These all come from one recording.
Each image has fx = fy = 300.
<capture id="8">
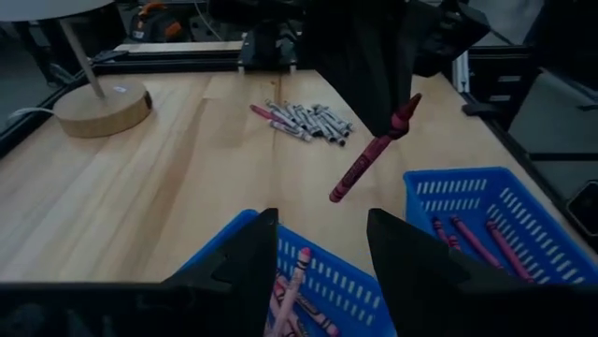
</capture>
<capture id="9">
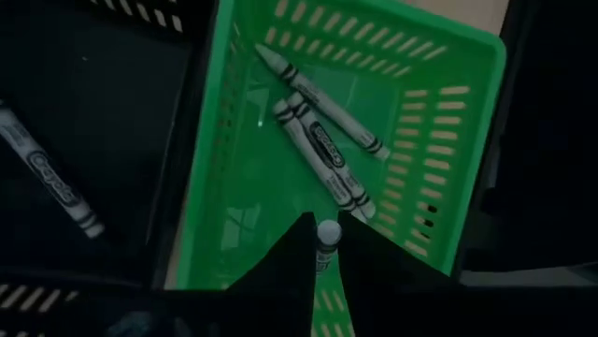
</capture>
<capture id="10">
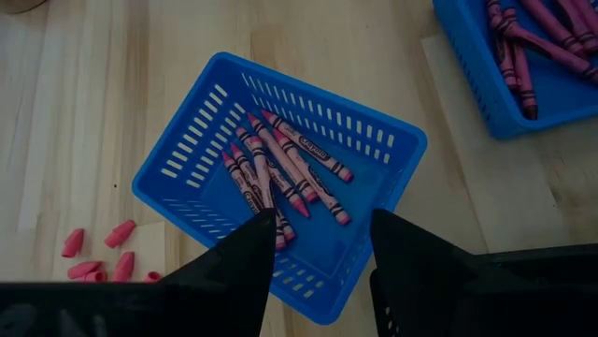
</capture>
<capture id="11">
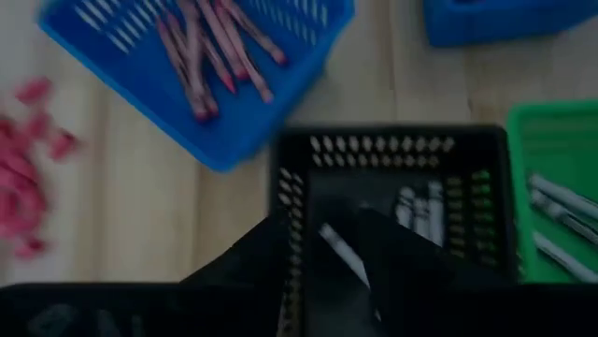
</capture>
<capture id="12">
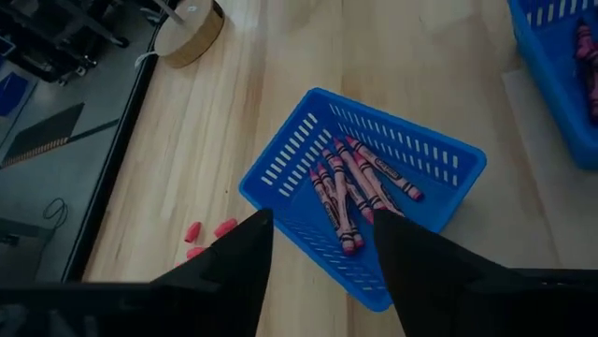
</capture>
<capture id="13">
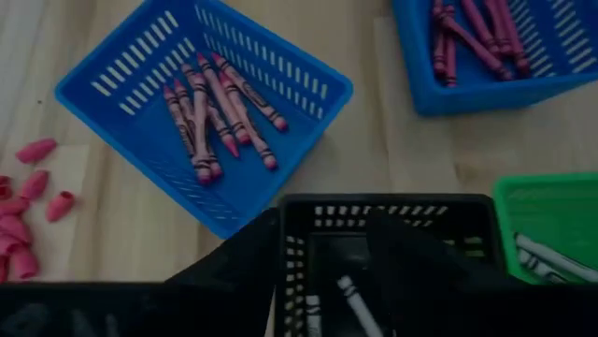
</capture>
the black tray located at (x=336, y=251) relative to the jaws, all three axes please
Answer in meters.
0.013 m right, 0.063 m down, 0.074 m forward
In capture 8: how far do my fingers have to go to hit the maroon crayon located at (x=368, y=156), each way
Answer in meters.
0.028 m right, 0.005 m up, 0.067 m forward
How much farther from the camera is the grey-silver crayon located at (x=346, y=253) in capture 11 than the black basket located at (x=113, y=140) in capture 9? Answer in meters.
0.038 m
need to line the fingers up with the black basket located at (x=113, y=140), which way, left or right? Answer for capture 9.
Left
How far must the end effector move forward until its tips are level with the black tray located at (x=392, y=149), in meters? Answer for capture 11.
0.060 m
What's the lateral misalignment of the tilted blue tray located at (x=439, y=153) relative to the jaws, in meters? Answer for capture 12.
0.083 m right
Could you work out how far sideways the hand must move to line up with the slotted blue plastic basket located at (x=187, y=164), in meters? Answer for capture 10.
0.095 m left
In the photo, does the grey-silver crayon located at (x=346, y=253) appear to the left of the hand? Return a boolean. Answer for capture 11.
False
